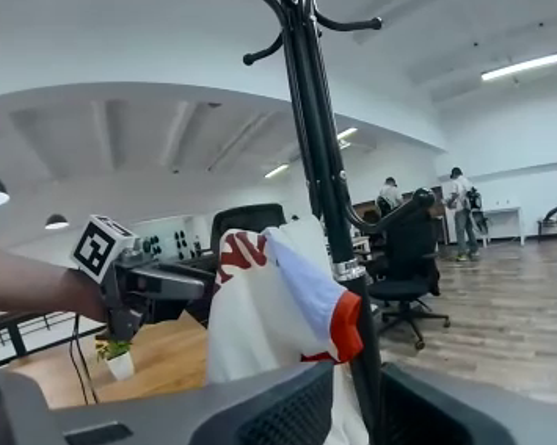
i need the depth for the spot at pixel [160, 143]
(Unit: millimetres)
That's 5291 mm.
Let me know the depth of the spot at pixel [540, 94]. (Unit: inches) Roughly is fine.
Around 92 in.
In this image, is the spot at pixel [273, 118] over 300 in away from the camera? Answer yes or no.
no
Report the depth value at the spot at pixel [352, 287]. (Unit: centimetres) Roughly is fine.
28 cm.
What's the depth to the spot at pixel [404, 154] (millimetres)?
About 4988 mm from the camera.
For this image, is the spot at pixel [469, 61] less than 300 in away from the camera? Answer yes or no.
yes
